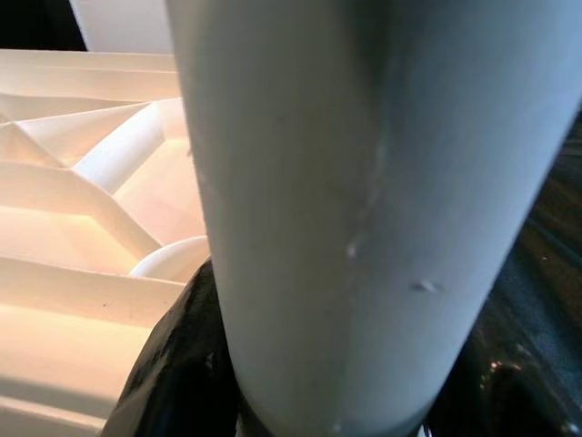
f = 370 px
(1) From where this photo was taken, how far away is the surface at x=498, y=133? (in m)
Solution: 0.046
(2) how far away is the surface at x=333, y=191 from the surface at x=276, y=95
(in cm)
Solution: 1.4
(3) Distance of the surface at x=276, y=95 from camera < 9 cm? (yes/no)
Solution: Yes
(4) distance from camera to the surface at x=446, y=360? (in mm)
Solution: 57
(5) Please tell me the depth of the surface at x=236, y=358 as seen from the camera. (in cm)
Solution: 6.1
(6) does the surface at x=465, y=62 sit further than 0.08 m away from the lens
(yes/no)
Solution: No
